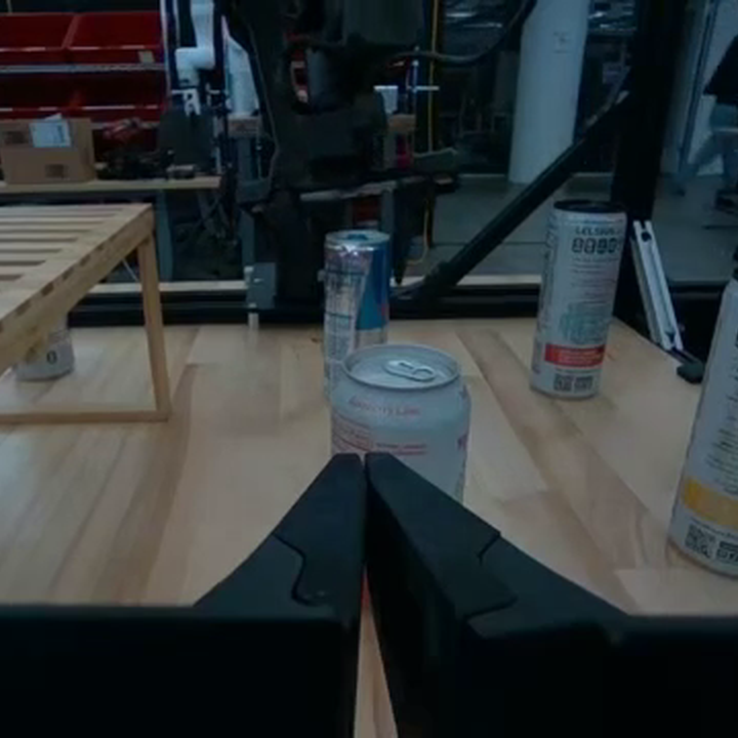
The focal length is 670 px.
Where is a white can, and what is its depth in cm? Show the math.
Location: (400, 419)
Opposite edges: (331, 412), (467, 425)
Size in the image = √((467 - 331)² + (425 - 412)²) = 137 px
Real size ≈ 6.1 cm
Depth = focal length × real size / size in the image = 670 × 6.1 / 137 = 29.8 cm
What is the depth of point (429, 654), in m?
0.070
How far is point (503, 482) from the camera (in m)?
0.445
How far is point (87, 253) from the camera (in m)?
0.333
